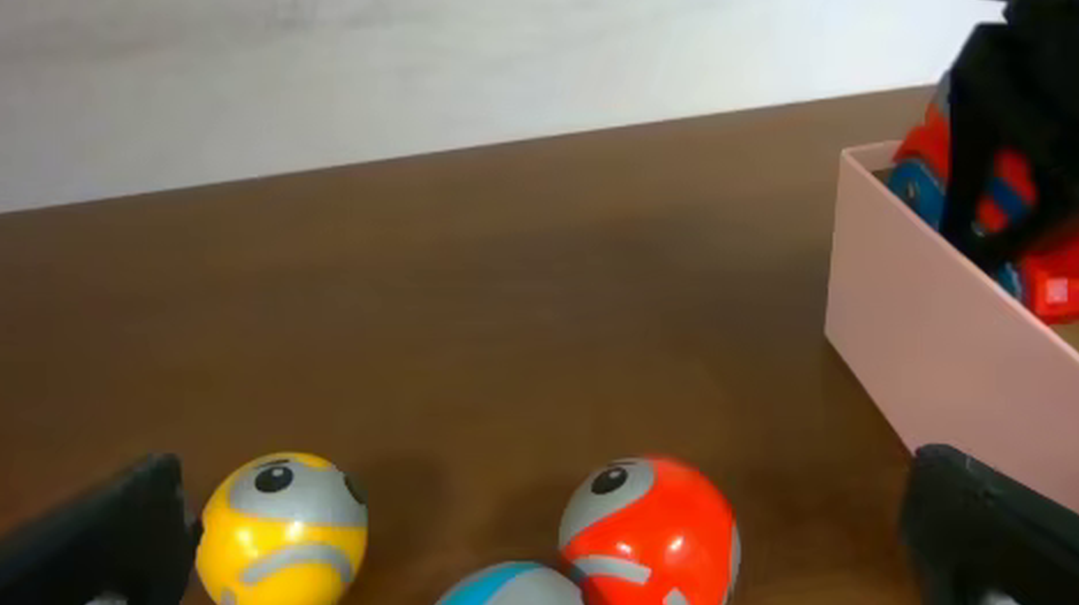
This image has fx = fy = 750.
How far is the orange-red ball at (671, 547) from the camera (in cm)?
23.5
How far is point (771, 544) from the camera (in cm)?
27.7
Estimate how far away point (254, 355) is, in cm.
41.5
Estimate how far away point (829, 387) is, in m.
0.343
